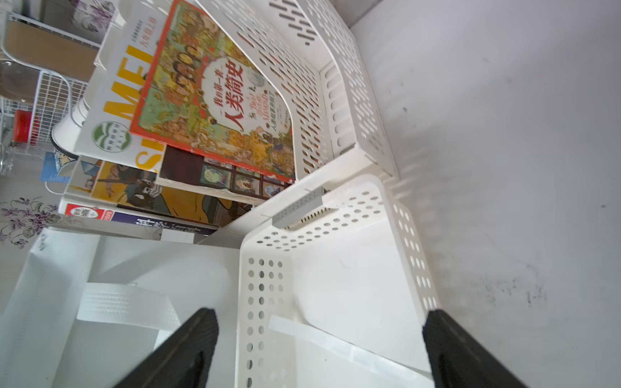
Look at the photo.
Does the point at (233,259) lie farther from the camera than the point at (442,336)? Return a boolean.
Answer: True
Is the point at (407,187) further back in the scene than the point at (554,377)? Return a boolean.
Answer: True
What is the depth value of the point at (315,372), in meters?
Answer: The camera is 0.289m from the point at (315,372).
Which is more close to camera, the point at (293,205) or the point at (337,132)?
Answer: The closer one is the point at (293,205).
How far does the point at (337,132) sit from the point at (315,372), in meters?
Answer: It comes to 0.296m.
